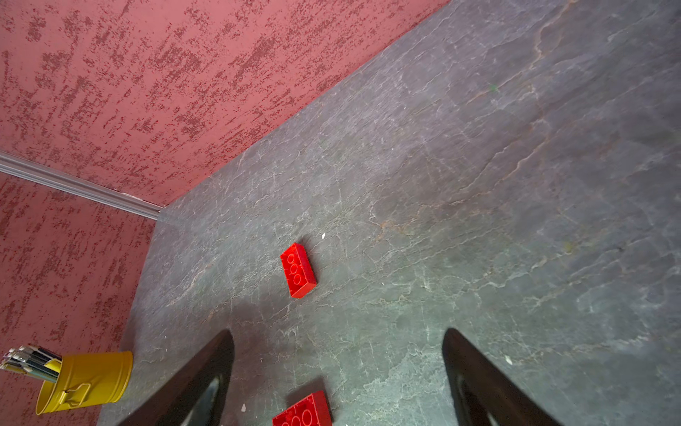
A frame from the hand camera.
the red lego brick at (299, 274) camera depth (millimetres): 321
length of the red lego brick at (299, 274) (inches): 2.7
